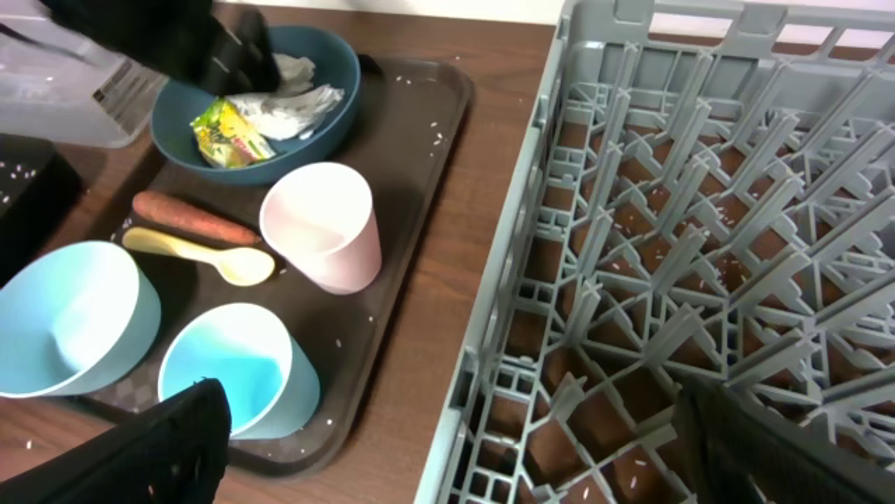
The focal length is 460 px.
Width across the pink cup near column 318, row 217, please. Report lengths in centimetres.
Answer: About 7.2 centimetres, judging by the image.
